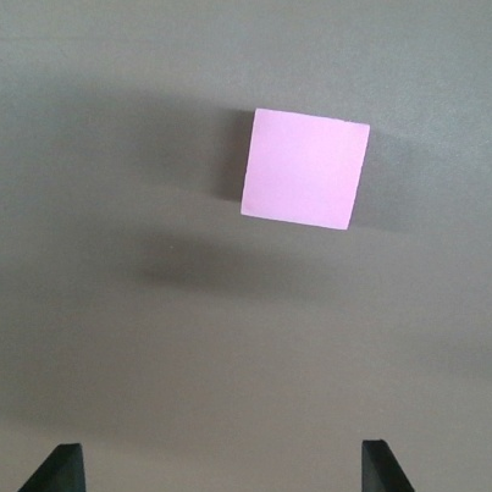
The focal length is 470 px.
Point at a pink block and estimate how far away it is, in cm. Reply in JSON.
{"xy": [305, 160], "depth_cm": 25.9}
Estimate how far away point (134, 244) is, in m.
0.34
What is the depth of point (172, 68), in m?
0.30
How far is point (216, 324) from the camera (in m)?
0.35
